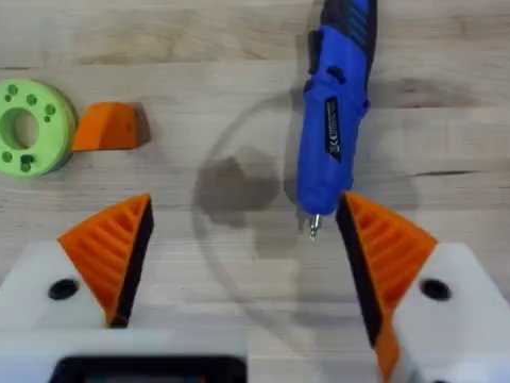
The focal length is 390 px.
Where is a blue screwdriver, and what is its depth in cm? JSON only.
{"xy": [342, 43], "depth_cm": 30.9}
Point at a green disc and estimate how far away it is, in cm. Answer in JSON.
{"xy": [18, 96], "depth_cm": 34.8}
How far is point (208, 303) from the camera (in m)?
0.378
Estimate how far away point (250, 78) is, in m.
0.353
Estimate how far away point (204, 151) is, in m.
0.363
